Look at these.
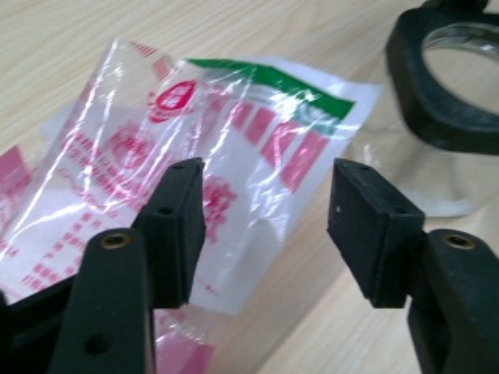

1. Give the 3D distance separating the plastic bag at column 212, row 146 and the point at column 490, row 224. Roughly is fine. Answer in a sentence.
My estimate is 169 mm.
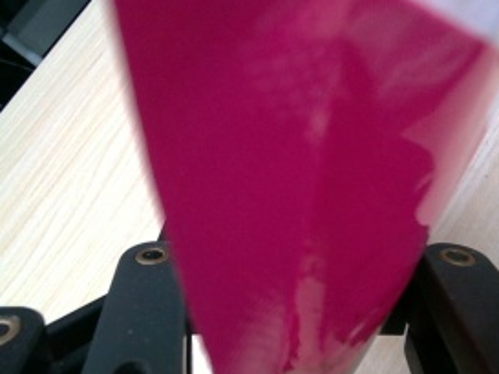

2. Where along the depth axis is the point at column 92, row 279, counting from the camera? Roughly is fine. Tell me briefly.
About 241 mm from the camera.
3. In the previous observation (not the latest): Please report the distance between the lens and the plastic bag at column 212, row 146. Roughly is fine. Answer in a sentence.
I'd estimate 151 mm.
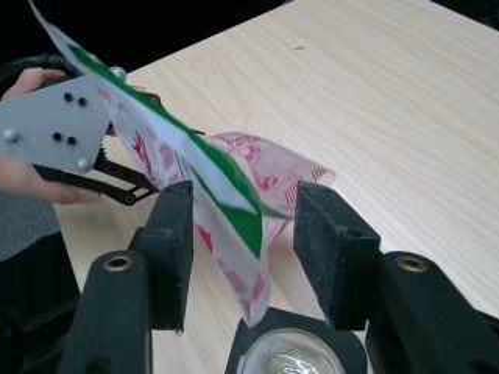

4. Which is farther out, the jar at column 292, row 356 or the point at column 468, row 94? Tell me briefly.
The point at column 468, row 94, I'd say.
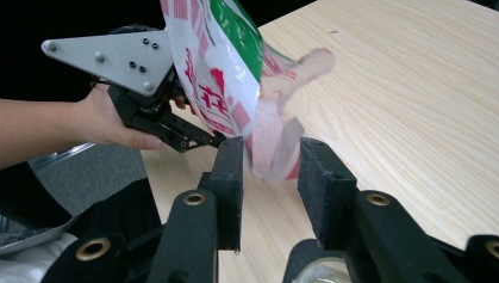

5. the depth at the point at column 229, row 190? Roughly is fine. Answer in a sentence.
I'd estimate 74 mm.
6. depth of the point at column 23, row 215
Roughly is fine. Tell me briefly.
424 mm, roughly.
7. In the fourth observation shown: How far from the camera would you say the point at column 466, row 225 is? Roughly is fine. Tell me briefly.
Looks like 247 mm.
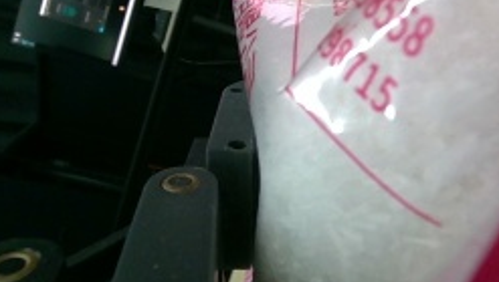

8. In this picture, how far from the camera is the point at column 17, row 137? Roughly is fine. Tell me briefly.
Looks like 1656 mm.
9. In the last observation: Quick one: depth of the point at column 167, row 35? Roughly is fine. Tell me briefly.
Around 1346 mm.
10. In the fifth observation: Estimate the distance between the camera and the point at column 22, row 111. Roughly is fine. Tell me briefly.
Around 1766 mm.
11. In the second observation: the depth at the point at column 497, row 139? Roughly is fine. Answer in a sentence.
I'd say 161 mm.
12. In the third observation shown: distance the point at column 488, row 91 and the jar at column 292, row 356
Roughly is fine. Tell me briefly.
Approximately 387 mm.
